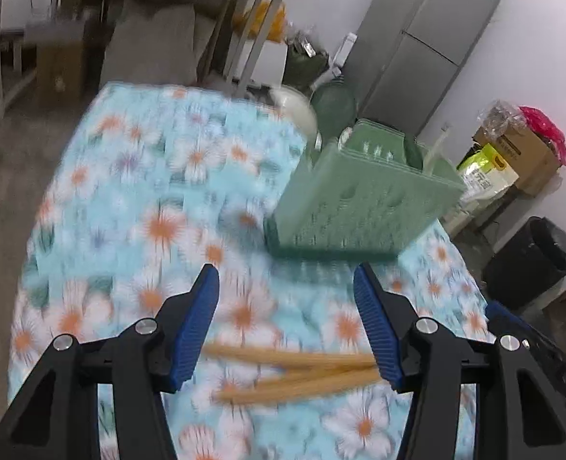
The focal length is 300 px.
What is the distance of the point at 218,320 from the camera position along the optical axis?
22.5 cm

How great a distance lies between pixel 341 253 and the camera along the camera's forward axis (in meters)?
0.326

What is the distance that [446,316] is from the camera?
334 millimetres

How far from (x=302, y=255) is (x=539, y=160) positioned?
148.4cm

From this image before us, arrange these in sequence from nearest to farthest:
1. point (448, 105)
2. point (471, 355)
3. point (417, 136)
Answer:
1. point (471, 355)
2. point (448, 105)
3. point (417, 136)

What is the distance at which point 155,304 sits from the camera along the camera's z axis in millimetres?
203

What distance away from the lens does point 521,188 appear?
116.4 centimetres

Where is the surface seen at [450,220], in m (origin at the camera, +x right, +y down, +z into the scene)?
(0.849, -0.032, 1.342)

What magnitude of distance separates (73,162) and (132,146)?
7.7 centimetres

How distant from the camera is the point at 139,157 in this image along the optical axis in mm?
301

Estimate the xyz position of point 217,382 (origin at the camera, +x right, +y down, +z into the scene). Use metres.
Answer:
(-0.048, 0.114, 0.196)

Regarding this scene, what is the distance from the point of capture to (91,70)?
0.999 m

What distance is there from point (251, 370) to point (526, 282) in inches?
57.74

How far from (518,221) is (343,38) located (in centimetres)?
184.5

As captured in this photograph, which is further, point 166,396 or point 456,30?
point 456,30

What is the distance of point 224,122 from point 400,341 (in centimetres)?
38.6

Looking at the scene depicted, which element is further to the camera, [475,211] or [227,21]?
[227,21]

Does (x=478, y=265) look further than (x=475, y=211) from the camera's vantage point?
Yes

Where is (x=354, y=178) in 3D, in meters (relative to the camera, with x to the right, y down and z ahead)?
(0.057, -0.041, 0.230)

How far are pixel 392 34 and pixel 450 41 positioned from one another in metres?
0.435

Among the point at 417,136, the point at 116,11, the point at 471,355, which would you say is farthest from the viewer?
the point at 417,136

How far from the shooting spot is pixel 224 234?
10.95 inches

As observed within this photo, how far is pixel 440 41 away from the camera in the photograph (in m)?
1.486
